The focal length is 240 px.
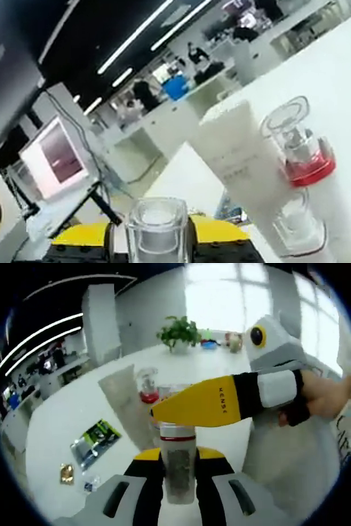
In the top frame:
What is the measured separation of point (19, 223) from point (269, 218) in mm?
194

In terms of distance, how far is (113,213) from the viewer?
880 mm

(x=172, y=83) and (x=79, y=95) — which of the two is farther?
(x=79, y=95)

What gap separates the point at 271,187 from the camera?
175mm

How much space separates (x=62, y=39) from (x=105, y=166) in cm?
230.2

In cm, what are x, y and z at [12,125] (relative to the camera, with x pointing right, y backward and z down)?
(-52.5, -65.4, -1.2)

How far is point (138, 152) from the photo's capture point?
3.962 m

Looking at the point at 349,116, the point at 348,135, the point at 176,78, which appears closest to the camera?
the point at 348,135

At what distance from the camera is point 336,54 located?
2.005 feet

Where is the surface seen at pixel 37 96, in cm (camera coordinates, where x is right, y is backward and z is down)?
(-37.6, -57.8, -9.1)

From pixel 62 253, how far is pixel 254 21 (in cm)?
523.6

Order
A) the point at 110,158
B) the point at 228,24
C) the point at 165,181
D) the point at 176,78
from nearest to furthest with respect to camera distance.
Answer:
the point at 165,181 < the point at 176,78 < the point at 110,158 < the point at 228,24

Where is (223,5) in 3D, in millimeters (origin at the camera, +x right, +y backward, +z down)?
(1091, -4633, -2681)

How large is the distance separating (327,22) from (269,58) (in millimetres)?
1481

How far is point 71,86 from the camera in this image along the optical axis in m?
4.945

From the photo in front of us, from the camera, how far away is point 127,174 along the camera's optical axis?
3810 mm

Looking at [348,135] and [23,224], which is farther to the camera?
[348,135]

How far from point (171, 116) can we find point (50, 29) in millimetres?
2176

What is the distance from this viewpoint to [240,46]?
2.192 m

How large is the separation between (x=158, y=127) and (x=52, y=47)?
2302mm

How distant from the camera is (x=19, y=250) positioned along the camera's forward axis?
0.132 metres

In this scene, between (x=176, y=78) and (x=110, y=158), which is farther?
(x=110, y=158)

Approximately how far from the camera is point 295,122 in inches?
5.57
